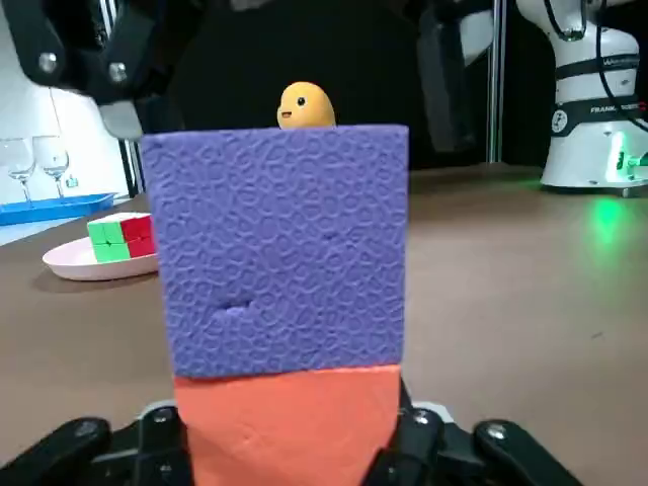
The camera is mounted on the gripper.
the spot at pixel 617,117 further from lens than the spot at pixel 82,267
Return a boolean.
true
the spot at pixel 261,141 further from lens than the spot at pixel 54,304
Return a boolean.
false
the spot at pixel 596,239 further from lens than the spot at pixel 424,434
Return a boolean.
true
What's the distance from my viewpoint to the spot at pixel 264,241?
9.2 centimeters
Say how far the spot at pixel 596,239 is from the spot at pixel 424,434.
40.6 centimeters
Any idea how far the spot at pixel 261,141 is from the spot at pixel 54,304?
35.0 centimeters
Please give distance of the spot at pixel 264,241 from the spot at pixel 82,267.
37.3 centimeters
